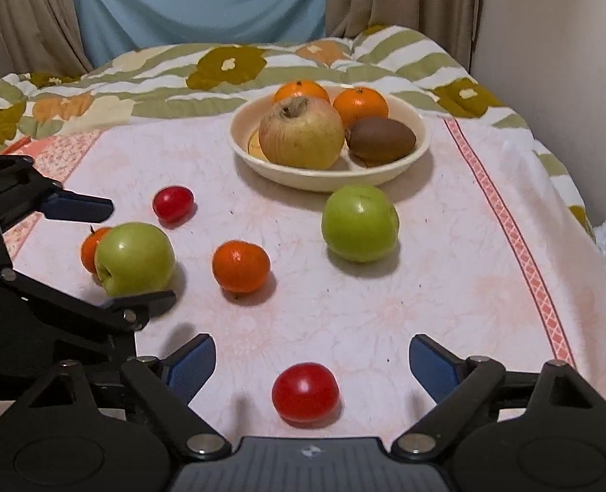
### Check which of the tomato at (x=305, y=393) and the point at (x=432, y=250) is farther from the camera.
The point at (x=432, y=250), it's more distant.

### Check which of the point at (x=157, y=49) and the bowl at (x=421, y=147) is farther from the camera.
The point at (x=157, y=49), it's more distant.

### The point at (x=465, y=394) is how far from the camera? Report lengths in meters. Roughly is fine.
About 0.07 m from the camera.

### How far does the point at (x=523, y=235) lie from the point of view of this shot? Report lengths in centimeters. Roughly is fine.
The depth is 27 cm.

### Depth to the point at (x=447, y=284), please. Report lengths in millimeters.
It's about 235 mm away.

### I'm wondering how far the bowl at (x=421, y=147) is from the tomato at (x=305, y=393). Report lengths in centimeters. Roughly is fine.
Looks like 23 cm.

